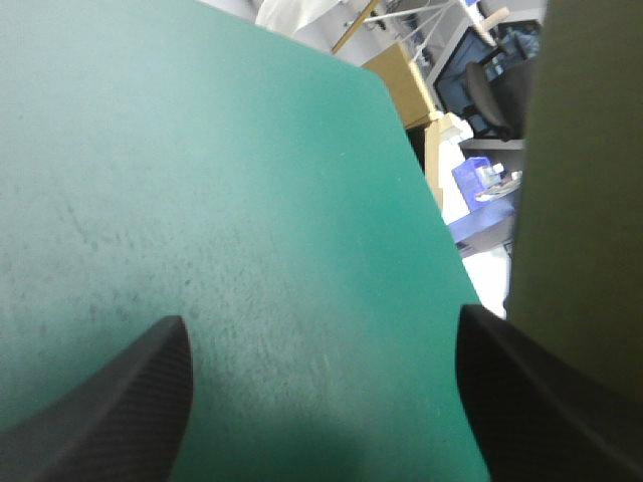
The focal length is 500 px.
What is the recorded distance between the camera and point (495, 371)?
0.316 feet

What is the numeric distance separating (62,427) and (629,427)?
8.0 centimetres

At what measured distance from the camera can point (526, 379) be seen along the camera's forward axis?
0.278 feet

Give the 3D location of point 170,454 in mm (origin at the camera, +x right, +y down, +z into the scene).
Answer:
(-30, 49, 104)

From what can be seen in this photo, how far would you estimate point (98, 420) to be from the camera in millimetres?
75

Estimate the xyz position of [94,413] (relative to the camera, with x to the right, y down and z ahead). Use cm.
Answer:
(-3.4, 3.0, 7.7)

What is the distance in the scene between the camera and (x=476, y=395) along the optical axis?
0.107 metres

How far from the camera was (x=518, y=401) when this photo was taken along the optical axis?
0.288 feet

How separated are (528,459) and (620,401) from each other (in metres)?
0.019

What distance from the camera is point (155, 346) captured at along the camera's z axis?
98 mm

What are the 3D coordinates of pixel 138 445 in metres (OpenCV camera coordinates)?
(-0.032, 0.041, 0.089)

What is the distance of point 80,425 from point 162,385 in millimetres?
26

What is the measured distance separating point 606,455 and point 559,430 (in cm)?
1.2

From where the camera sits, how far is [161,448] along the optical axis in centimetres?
9.9

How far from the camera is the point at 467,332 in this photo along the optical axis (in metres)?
0.110

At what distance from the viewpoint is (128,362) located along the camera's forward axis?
93mm
